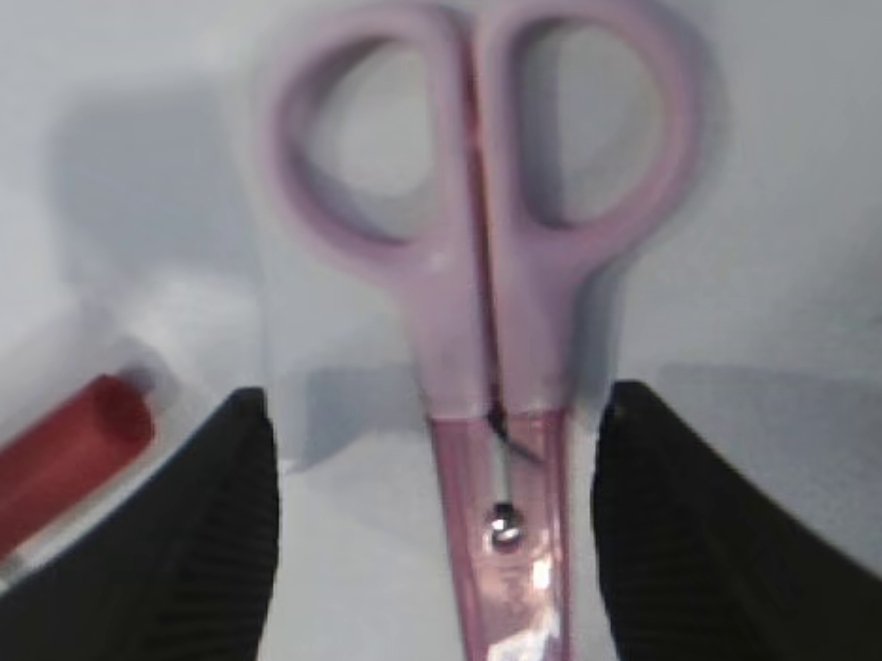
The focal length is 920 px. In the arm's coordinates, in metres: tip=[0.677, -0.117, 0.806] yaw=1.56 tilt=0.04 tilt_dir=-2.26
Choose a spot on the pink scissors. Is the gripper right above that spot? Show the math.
Pink scissors: at (485, 290)
Spot straight below the gripper: (432, 400)
Offset right in the image ≈ 0.007 m
Offset up in the image ≈ 0.015 m
Image right, in the arm's axes = (cos(yaw), sin(yaw)) = (cos(1.56), sin(1.56)) = (0.011, 1.000)
Image up, in the arm's axes = (-sin(yaw), cos(yaw)) = (-1.000, 0.011)
Move = offset right × image right + offset up × image up = 0.007 × (0.011, 1.000) + 0.015 × (-1.000, 0.011) = (-0.015, 0.007) m
New position = tip + move = (0.677, -0.117) + (-0.015, 0.007) = (0.662, -0.110) m
Distance to move = √((-0.015)² + 0.007²) = 0.017 m
Lined up (within 0.02 m)? 0.017 < 0.02, so yes
